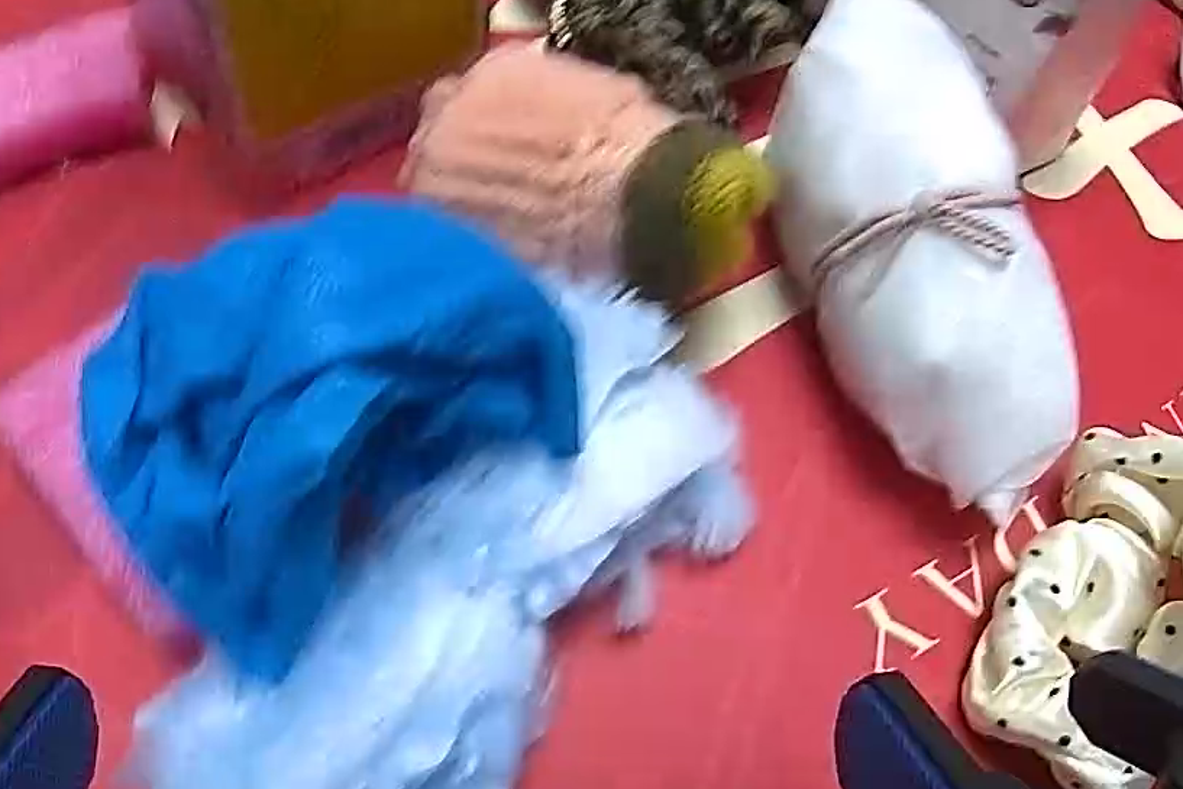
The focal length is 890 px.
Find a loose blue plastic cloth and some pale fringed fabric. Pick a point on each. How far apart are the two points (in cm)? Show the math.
Loose blue plastic cloth: pixel (310, 400), depth ≈ 10.8 cm
Pale fringed fabric: pixel (397, 689), depth ≈ 12.8 cm
Gap across the image ≈ 4.4 cm
Depth gap = 12.8 - 10.8 = 2.0 cm
Distance = sqrt(gap across the image^2 + depth gap^2) = sqrt(4.4^2 + 2.0^2) = 4.8 cm
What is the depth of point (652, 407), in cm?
15.7
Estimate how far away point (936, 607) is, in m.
0.171
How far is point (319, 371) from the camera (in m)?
0.109
